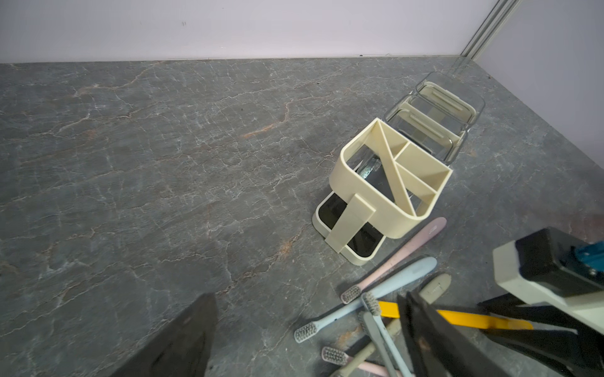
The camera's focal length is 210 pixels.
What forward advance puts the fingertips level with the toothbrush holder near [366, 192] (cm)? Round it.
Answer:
Roughly 9 cm
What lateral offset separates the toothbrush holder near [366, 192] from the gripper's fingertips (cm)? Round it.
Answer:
5 cm right
